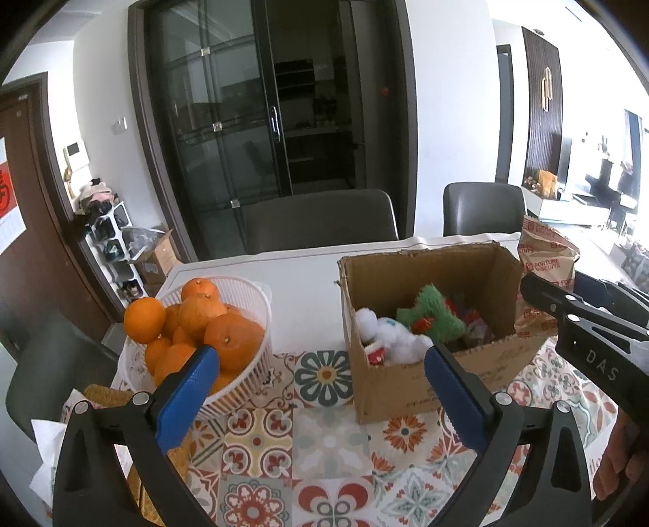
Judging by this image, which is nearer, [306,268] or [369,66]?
[306,268]

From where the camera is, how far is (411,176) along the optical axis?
1263 millimetres

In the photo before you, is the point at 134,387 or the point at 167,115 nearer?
the point at 134,387

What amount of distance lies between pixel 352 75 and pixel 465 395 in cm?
159.4

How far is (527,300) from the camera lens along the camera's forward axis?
12.4 cm

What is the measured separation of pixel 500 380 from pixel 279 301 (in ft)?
1.28

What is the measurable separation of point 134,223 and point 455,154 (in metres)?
2.09

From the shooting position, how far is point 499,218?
2.048ft

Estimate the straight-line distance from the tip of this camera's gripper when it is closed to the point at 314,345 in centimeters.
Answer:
25.5

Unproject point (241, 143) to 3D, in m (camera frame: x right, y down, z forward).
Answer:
(-0.453, -0.750, 1.218)

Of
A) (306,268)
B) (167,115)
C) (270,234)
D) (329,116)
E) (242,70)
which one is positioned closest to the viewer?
(306,268)

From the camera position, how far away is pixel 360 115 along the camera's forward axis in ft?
4.14

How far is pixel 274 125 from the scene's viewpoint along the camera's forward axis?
115.8 cm

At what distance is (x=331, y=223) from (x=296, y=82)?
2.86 meters

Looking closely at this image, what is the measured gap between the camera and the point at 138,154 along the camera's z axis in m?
1.06

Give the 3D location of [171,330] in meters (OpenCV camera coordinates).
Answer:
(-0.239, 0.087, 0.340)

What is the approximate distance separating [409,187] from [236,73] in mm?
1180

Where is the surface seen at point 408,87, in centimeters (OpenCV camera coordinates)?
(44.7, -96.7, 95.5)

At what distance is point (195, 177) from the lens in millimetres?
1318

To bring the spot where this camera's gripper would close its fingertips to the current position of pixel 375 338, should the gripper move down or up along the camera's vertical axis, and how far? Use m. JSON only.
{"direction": "down", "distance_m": 0.034}

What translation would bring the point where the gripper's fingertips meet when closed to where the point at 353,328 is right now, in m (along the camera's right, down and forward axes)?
(0.027, 0.010, 0.078)

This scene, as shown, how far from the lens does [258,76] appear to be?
0.98 m

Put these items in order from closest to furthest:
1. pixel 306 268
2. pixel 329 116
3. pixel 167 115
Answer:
pixel 306 268
pixel 167 115
pixel 329 116

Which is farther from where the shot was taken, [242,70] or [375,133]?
[375,133]

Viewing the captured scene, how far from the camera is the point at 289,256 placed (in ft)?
1.91

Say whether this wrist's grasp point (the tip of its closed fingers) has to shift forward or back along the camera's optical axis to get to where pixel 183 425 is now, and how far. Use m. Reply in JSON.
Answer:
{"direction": "back", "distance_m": 0.061}

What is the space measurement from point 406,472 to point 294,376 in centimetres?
20.2
